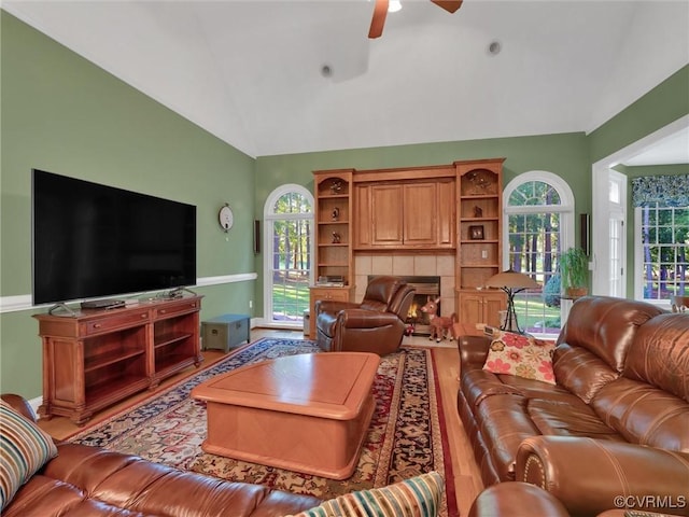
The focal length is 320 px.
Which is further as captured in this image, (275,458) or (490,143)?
(490,143)

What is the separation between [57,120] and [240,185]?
2762 millimetres

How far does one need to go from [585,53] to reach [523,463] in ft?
15.6

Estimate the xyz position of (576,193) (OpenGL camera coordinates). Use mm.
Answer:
(3455, 970, -4711)

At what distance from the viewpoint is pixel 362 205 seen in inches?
205

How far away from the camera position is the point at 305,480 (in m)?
1.76

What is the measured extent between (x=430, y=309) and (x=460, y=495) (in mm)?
3230

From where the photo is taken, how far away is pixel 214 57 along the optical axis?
164 inches

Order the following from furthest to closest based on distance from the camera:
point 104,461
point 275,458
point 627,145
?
point 627,145
point 275,458
point 104,461

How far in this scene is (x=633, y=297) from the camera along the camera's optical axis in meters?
5.45

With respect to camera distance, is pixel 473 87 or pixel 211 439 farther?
pixel 473 87

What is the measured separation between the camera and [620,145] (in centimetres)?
390

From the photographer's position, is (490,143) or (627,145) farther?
(490,143)

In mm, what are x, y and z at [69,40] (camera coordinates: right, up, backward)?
(-2355, 1867, -2709)

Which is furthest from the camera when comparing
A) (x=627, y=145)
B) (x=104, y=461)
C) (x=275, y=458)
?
(x=627, y=145)

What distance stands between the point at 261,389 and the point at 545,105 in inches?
202

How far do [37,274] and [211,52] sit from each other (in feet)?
11.1

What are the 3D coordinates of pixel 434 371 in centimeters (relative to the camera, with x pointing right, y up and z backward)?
(99, -124, -349)

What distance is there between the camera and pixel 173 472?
118cm

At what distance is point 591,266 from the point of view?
4.50 m

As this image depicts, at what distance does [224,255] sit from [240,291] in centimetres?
74

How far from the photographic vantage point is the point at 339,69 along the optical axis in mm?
4367

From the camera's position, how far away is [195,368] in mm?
3512
